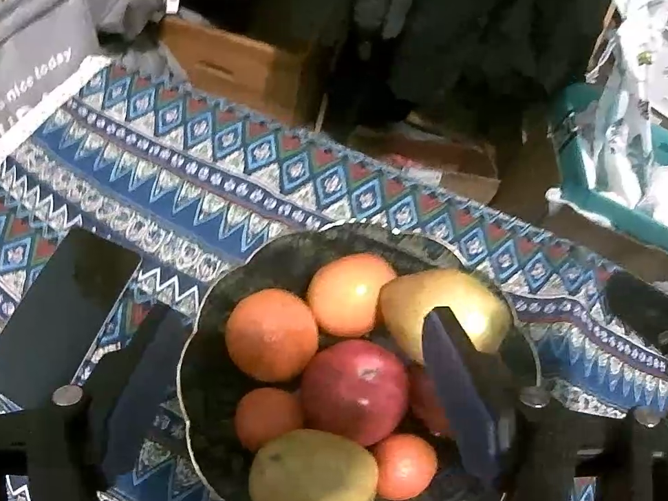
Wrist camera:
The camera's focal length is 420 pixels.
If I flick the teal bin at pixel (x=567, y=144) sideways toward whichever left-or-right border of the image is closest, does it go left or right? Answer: right
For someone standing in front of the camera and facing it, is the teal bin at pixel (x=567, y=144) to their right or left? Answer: left
